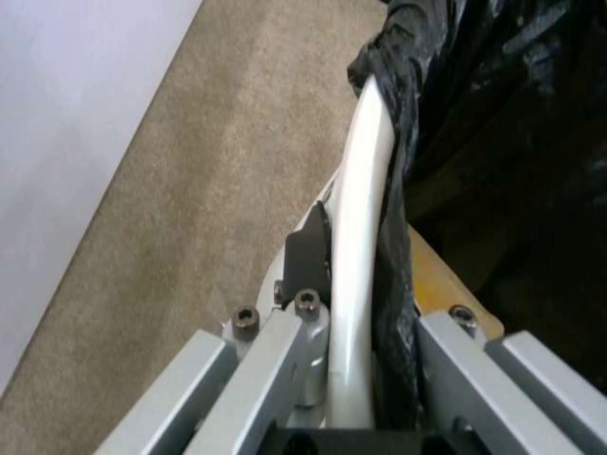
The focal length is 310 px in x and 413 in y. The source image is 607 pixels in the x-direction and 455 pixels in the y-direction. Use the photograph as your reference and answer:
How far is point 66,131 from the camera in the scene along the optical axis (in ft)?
1.205

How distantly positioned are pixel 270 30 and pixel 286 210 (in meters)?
0.389

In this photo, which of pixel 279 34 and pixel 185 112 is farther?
pixel 279 34

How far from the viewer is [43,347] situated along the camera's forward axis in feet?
1.299

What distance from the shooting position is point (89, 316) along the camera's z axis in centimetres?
42.2

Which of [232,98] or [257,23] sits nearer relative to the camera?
[232,98]

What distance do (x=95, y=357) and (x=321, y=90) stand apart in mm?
579

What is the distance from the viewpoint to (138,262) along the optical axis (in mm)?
466

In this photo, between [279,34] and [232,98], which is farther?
[279,34]

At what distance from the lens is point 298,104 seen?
68.2 cm

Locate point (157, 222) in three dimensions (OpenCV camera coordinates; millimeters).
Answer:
(-234, -6, 498)

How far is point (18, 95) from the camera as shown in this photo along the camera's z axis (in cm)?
29.1

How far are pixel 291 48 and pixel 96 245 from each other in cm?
53.1

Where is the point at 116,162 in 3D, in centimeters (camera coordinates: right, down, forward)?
(-30.2, -7.8, 49.8)

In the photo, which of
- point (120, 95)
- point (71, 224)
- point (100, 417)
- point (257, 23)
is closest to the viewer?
point (100, 417)

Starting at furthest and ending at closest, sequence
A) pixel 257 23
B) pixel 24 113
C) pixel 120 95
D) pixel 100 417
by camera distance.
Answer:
pixel 257 23 → pixel 120 95 → pixel 100 417 → pixel 24 113

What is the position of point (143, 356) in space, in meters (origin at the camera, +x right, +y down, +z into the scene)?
(-0.218, 0.133, 0.421)

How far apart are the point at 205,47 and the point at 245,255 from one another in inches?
15.21

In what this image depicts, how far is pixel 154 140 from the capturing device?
0.554 m

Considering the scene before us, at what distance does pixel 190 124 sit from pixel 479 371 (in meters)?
0.598

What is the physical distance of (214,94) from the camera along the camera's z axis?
0.630 metres

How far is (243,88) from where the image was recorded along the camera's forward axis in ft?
2.158

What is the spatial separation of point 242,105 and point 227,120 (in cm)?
4.5
